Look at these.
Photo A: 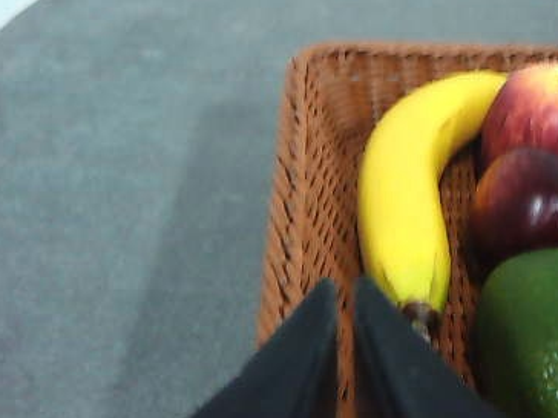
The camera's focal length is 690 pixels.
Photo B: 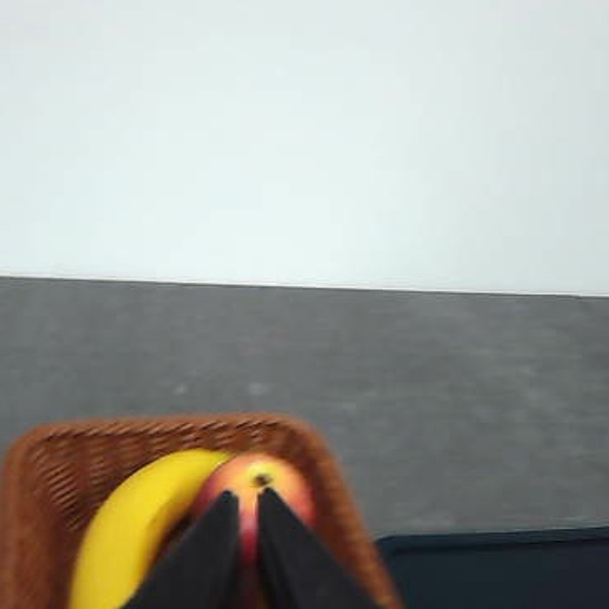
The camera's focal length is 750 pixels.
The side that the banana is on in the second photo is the left.
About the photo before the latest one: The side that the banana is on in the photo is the right.
